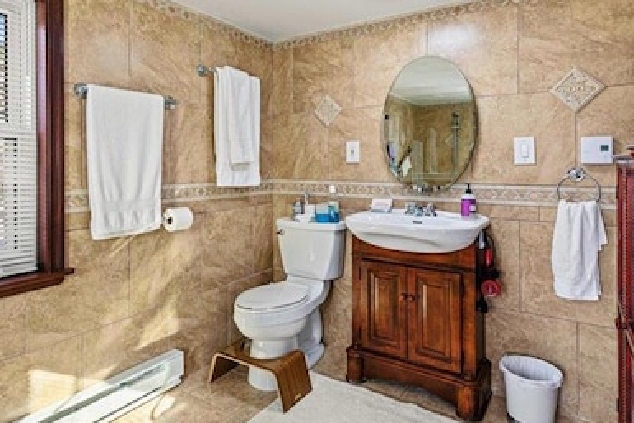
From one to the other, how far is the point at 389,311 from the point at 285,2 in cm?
180

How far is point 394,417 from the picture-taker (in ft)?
7.15

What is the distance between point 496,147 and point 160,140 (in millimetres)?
1776

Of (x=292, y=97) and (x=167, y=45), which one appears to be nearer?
(x=167, y=45)

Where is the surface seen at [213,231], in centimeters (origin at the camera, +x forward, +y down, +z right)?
(255, 11, -65)

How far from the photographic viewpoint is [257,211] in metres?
2.88

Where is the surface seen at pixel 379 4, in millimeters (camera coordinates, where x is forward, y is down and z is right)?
(2245, -1182, 349)

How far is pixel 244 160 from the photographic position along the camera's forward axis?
2.61m

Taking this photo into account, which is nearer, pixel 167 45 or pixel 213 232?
pixel 167 45

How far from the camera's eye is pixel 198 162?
2.43 m

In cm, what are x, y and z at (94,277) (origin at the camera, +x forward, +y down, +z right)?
(193, 30, -106)

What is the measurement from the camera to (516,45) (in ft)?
6.92

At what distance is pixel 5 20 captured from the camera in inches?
61.8

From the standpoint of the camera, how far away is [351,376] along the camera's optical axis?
2459 millimetres

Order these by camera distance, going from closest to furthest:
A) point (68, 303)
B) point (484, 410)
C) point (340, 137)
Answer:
point (68, 303) < point (484, 410) < point (340, 137)

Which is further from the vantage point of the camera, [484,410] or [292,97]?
[292,97]

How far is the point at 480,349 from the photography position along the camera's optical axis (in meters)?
2.25

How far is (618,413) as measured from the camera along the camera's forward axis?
202cm

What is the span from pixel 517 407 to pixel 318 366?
1.10 metres

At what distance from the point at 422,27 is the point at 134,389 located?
8.15 feet

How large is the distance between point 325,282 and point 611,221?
150 cm

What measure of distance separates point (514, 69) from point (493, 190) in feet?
2.08

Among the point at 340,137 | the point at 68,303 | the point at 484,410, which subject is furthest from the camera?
the point at 340,137
